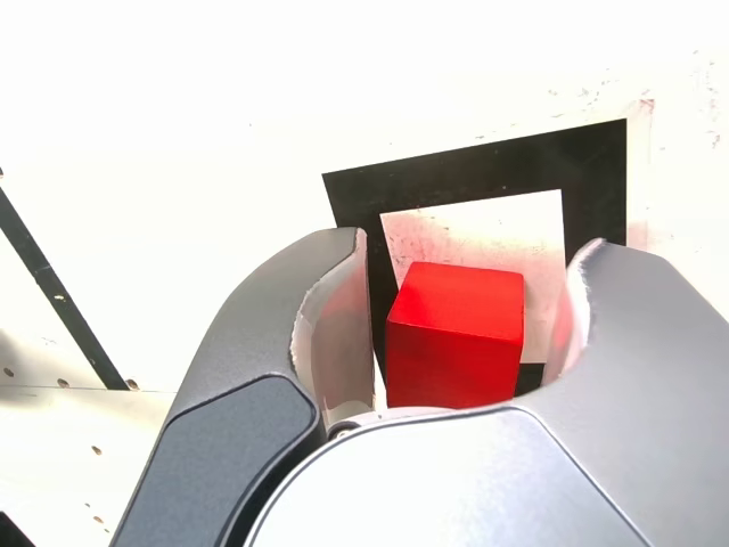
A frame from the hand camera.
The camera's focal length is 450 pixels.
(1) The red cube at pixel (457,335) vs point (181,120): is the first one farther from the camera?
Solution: no
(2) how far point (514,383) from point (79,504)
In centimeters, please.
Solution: 43.2 cm
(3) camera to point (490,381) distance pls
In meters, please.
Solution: 0.134 m
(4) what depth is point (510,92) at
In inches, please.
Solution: 5.2 in
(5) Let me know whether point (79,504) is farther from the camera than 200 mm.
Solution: yes
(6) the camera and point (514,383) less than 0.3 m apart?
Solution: yes
